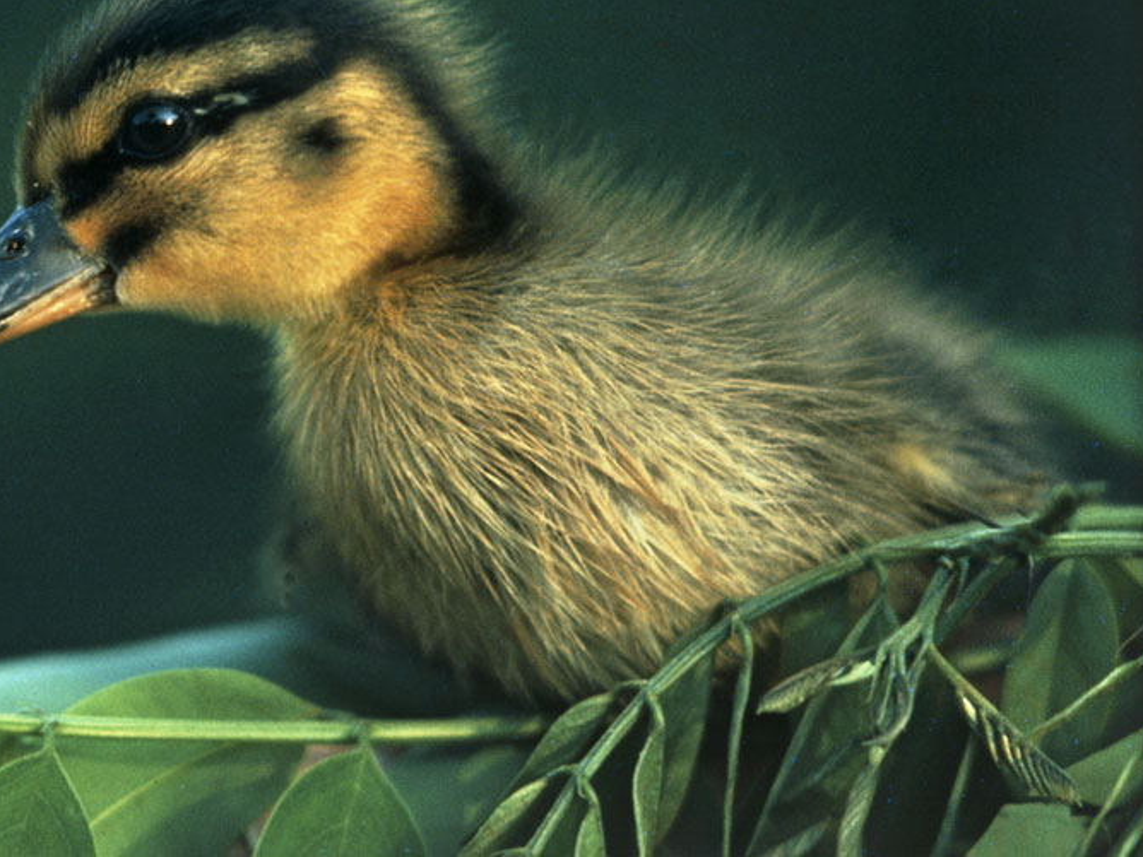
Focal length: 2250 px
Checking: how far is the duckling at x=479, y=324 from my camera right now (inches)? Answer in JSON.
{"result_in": 7.7}
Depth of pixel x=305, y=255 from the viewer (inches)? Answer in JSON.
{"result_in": 8.1}
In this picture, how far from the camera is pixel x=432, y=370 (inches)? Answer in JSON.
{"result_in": 7.7}
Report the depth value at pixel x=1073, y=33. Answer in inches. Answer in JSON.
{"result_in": 8.0}
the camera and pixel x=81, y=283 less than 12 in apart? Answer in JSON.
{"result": true}
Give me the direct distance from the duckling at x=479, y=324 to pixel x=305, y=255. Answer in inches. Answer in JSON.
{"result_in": 0.8}
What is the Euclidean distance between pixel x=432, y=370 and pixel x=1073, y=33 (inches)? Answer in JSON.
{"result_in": 2.6}
